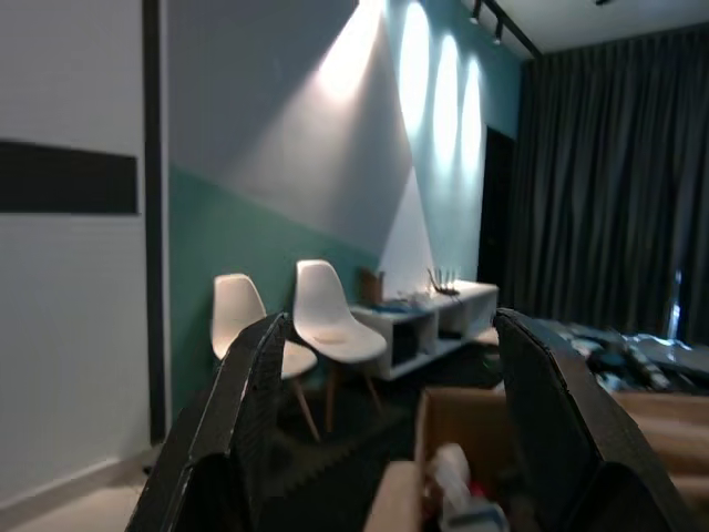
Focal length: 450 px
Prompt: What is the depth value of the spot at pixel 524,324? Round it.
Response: Roughly 10cm.

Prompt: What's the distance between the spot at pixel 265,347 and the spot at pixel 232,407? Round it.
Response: roughly 2cm

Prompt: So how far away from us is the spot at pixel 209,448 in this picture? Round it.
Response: 7cm or so.

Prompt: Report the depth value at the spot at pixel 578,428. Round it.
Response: Close to 7cm.

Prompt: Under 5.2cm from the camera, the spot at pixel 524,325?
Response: no

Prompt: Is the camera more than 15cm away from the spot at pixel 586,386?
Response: no

